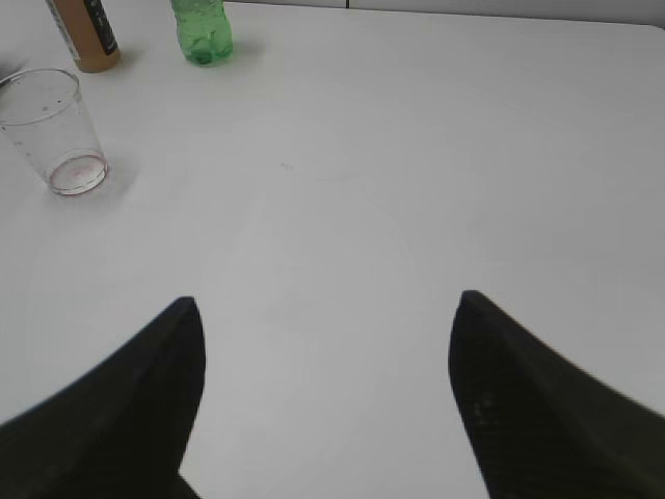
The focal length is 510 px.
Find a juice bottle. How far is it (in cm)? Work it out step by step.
Pixel: (83, 36)
Endpoints: (64, 40), (108, 19)
Apparent size = sqrt((108 - 64)^2 + (40 - 19)^2) = 49 px
Physical size: about 5.1 cm
Distance = focal length * physical size / apparent size = 510 * 5.1 / 49 = 53.1 cm
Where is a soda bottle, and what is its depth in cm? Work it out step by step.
Pixel: (203, 31)
Endpoints: (178, 35), (230, 24)
Apparent size = sqrt((230 - 178)^2 + (35 - 24)^2) = 53 px
Physical size: about 5.7 cm
Distance = focal length * physical size / apparent size = 510 * 5.7 / 53 = 54.8 cm
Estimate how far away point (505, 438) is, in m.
0.09
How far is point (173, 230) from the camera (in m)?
0.43
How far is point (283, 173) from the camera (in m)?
0.47
